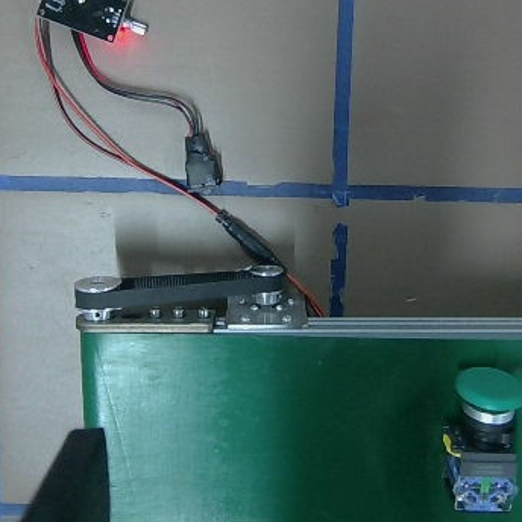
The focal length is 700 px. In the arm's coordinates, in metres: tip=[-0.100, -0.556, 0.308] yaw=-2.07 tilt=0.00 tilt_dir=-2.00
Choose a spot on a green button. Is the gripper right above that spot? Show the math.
Green button: at (489, 389)
Where the gripper would land: (281, 219)
Gap right in the image ≈ 0.117 m
Gap up in the image ≈ -0.089 m
Image right, in the arm's axes = (cos(yaw), sin(yaw)) = (cos(-2.07), sin(-2.07)) = (-0.479, -0.878)
Image up, in the arm's axes = (-sin(yaw), cos(yaw)) = (0.878, -0.479)
Move = gap right × image right + gap up × image up = 0.117 × (-0.479, -0.878) + (-0.089) × (0.878, -0.479) = (-0.134, -0.060) m
Target = tip + move = (-0.100, -0.556) + (-0.134, -0.060) = (-0.234, -0.616) m
Length of the move = √((-0.134)² + (-0.060)²) = 0.147 m
Lined up (within 0.02 m)? 0.147 ≥ 0.02, so no
